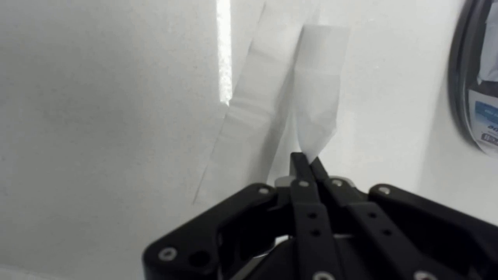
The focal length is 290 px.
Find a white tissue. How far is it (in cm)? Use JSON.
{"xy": [318, 85], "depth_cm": 16.0}
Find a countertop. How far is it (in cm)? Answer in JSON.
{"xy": [116, 156], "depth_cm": 15.0}
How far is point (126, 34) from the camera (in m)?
0.133
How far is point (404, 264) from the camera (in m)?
0.073
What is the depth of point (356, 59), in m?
0.190
